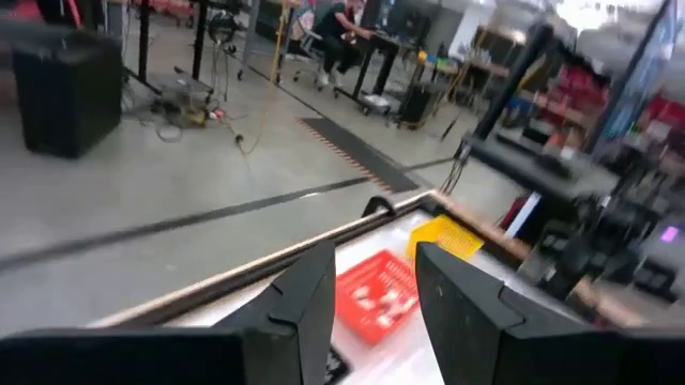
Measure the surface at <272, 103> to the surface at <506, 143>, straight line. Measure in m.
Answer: ~3.041 m.
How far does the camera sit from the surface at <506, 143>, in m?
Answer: ~1.262 m.
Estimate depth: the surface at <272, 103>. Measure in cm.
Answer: ~383.0 cm.
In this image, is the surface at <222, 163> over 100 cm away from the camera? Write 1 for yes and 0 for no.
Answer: 1
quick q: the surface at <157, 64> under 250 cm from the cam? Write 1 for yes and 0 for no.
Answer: 0
